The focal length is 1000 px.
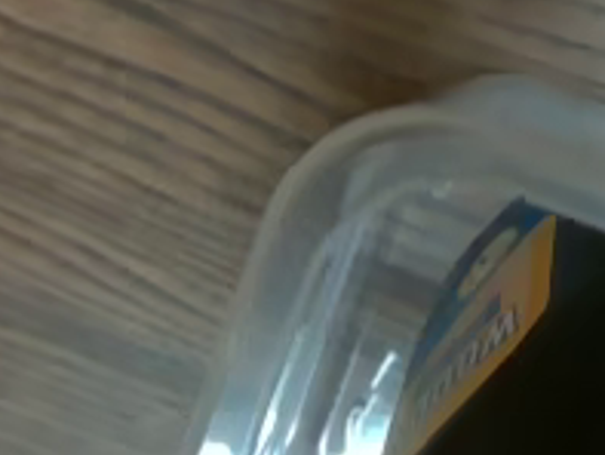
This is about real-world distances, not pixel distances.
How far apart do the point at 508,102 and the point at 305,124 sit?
4.1 centimetres

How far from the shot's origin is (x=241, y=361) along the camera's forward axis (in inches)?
9.08

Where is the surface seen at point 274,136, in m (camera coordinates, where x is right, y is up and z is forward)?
(-0.005, 0.018, 0.213)

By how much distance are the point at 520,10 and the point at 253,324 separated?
8.9cm

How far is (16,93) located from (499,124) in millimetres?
97

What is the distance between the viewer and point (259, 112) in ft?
0.696

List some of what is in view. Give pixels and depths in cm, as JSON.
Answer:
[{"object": "dark bottle", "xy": [572, 425], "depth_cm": 10.0}]

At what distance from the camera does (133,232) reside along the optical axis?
8.90 inches

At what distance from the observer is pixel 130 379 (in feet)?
0.781

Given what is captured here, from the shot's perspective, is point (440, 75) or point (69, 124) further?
point (69, 124)

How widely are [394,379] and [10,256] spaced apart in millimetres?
86

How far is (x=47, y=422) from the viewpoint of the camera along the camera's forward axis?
0.246 meters

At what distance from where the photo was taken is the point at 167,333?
23.2 centimetres

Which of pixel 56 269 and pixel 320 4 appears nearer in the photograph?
pixel 320 4

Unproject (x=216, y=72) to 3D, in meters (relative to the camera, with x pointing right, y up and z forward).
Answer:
(-0.016, 0.030, 0.211)

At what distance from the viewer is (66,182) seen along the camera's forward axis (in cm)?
22.6

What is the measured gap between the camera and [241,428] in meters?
0.236
